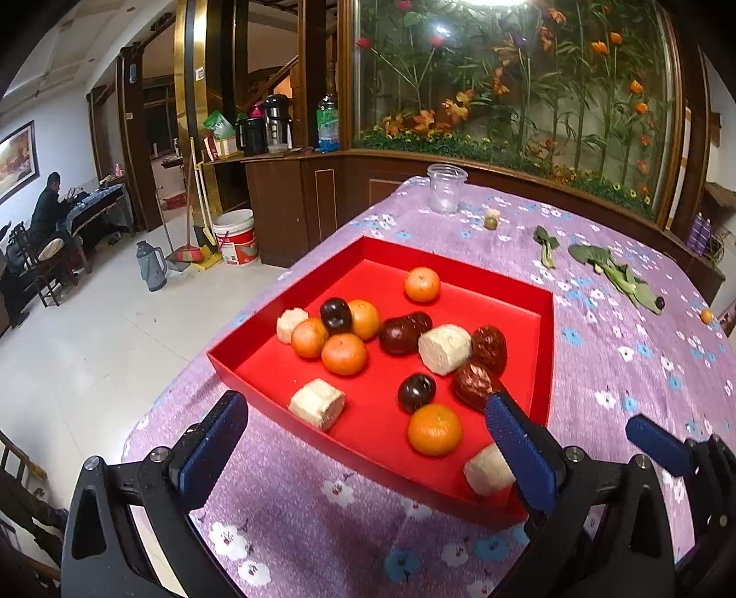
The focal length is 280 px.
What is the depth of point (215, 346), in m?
0.194
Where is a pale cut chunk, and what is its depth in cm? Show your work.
Location: (318, 404)
Edges: (305, 423), (329, 383)
Apparent span = √((329 − 305)² + (423 − 383)²) = 47 px
True span ≈ 2.9 cm
Depth = focal length × true span ÷ apparent span = 280 × 2.9 ÷ 47 = 17.3 cm
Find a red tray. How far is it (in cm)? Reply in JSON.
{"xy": [543, 349], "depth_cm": 21.8}
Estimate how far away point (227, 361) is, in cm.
20.7
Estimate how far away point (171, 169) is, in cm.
304.5
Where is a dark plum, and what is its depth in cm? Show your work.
Location: (416, 391)
Edges: (399, 402), (434, 380)
Apparent span = √((434 − 399)² + (402 − 380)²) = 41 px
True span ≈ 2.9 cm
Depth = focal length × true span ÷ apparent span = 280 × 2.9 ÷ 41 = 19.8 cm
